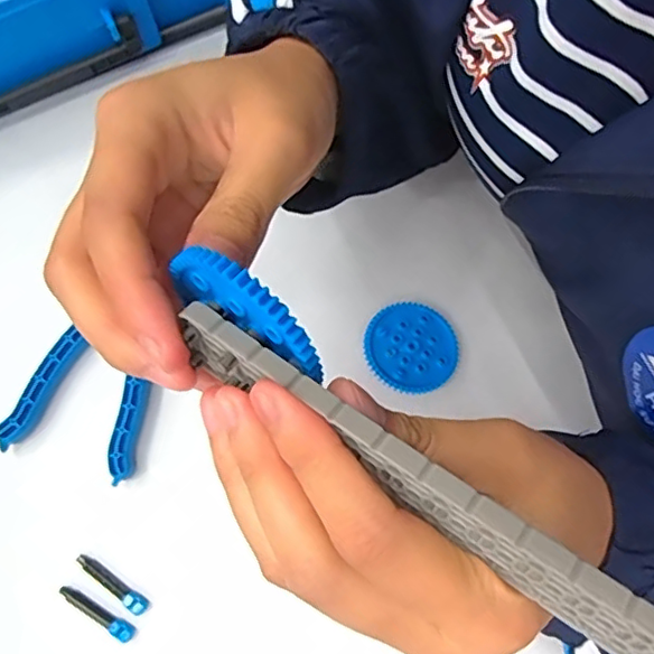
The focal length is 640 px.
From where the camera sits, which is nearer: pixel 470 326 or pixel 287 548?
pixel 287 548

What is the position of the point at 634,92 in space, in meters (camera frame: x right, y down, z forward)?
(0.097, -0.073, 0.206)

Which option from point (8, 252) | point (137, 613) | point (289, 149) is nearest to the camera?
point (289, 149)

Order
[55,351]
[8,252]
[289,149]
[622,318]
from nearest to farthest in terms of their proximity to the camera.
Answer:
[289,149] < [622,318] < [55,351] < [8,252]

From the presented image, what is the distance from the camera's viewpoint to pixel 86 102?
0.415m

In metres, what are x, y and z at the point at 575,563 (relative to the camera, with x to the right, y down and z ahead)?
(0.053, 0.051, 0.134)

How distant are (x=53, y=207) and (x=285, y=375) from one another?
0.301m

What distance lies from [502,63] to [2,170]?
0.307 metres

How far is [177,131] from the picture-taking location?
0.198 metres

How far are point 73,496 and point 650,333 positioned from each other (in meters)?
0.288

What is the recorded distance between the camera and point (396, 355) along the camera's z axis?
340mm

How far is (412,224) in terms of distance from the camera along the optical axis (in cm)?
37.8

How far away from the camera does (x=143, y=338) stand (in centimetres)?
16.5

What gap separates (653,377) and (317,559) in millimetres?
155

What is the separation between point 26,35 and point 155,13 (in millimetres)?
75

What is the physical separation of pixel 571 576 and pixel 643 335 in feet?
0.422

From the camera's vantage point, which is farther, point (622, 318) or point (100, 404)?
point (100, 404)

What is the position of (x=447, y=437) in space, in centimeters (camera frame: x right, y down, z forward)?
(3.3, 3.0, 17.3)

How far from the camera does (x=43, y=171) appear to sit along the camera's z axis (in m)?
0.406

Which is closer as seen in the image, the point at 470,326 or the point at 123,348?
the point at 123,348

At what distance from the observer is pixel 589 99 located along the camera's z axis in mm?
217

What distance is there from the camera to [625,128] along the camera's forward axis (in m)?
0.196

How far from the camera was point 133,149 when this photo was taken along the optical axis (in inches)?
7.28
